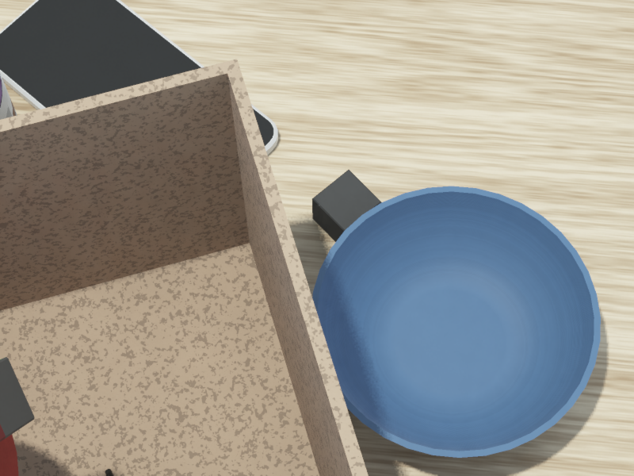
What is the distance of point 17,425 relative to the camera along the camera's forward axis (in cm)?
52.4

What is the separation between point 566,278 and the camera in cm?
69.0

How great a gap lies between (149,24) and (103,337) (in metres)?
0.177

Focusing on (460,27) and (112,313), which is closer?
(112,313)

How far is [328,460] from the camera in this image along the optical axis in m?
0.597

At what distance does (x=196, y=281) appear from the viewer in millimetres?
717

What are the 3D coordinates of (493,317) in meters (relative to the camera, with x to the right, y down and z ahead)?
(0.087, 0.039, 0.707)

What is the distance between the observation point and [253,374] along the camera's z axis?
697 mm

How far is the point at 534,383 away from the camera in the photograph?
68.6cm

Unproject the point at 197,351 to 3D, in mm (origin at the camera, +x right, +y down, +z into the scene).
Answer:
(-58, 56, 702)

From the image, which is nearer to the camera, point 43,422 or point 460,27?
point 43,422

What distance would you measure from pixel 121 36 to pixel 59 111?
21.1cm

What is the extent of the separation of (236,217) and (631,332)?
0.662 ft

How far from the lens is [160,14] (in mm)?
785

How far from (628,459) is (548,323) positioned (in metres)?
0.074

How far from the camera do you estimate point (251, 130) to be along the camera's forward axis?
0.563 metres

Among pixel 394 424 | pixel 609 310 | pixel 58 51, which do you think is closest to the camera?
pixel 394 424

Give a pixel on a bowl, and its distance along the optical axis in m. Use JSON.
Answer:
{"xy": [457, 321], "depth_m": 0.706}
